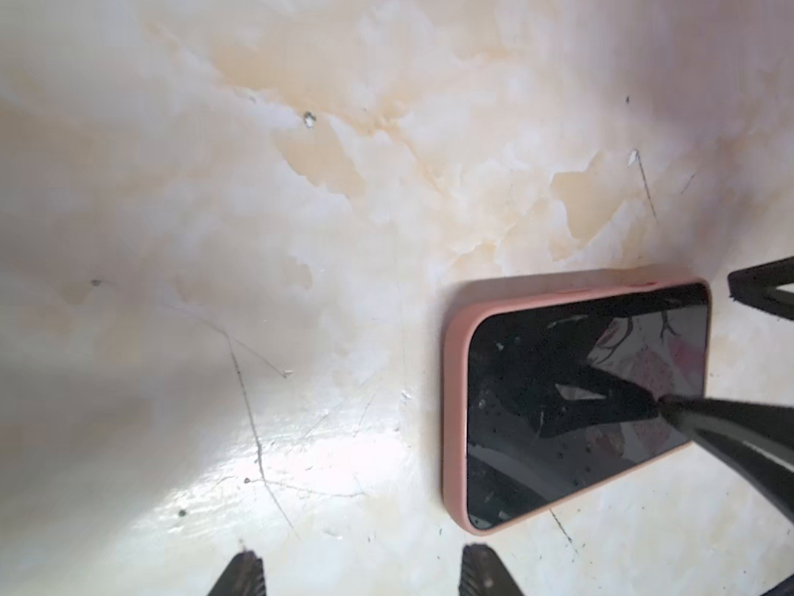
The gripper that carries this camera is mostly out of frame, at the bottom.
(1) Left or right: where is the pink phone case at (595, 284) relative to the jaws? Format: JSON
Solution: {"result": "right"}
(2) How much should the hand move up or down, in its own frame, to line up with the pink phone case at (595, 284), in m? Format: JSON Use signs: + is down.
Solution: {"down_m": -0.005}
